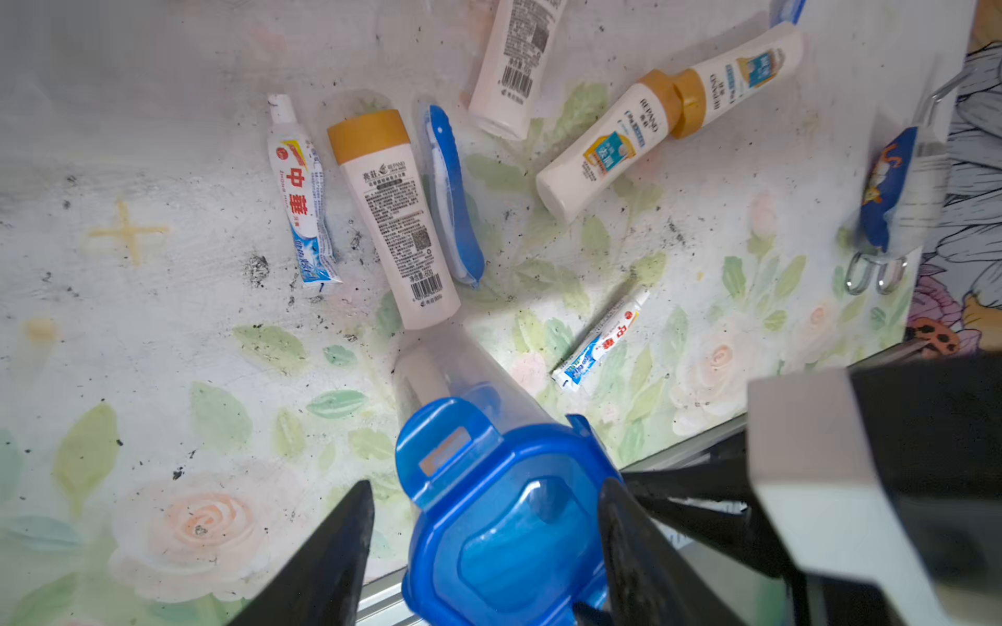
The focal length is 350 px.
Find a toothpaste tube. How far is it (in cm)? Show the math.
Position in the image: (298, 189)
Opposite edges: (282, 194), (323, 183)
Apparent span = sqrt((323 - 282)**2 + (194 - 183)**2) = 42 px
Physical span ~ 2.2 cm
Distance = focal length * physical span / apparent span = 350 * 2.2 / 42 = 18.3 cm
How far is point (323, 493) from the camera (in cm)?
24.9
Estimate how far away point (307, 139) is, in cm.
18.9
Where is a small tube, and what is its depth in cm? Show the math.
Position in the image: (598, 341)
Opposite edges: (559, 385), (649, 288)
Apparent span = sqrt((649 - 559)**2 + (385 - 288)**2) = 132 px
Physical span ~ 10.6 cm
Distance = focal length * physical span / apparent span = 350 * 10.6 / 132 = 28.1 cm
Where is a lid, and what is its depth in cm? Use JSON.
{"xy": [504, 515], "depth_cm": 12.2}
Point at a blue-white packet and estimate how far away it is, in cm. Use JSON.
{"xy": [890, 189], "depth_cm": 36.7}
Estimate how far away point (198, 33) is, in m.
0.175
